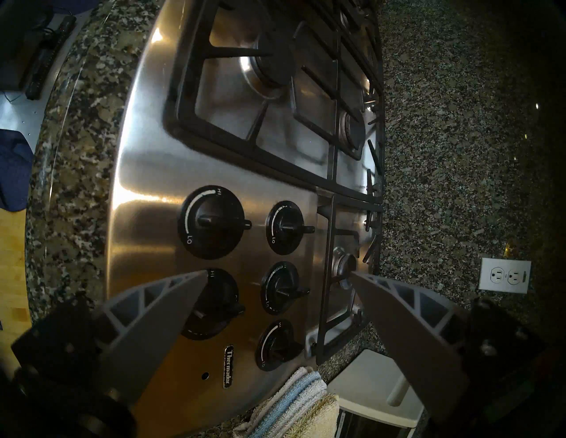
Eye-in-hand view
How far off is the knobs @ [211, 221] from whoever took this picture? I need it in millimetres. about 187 millimetres
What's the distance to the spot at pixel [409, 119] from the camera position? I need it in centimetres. about 51.5 centimetres
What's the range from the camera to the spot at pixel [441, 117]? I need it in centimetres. about 46.2 centimetres
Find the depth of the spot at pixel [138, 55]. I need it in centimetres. about 14.6 centimetres
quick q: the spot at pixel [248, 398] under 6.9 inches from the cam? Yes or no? no
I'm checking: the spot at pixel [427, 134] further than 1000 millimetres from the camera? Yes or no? no
